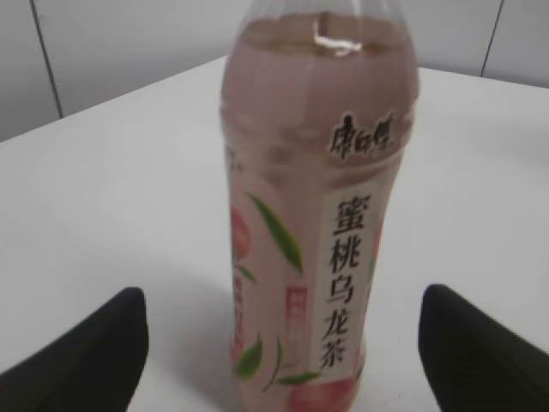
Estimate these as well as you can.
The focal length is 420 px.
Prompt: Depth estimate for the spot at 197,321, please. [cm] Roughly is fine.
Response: Approximately 24 centimeters

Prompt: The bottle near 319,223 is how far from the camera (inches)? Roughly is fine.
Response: Approximately 5 inches

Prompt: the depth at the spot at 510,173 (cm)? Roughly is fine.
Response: Approximately 38 centimeters

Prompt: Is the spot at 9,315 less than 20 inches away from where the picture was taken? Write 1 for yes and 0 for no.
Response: 1

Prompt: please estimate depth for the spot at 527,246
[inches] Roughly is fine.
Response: Approximately 12 inches

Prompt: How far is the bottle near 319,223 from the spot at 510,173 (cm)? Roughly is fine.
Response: Approximately 33 centimeters

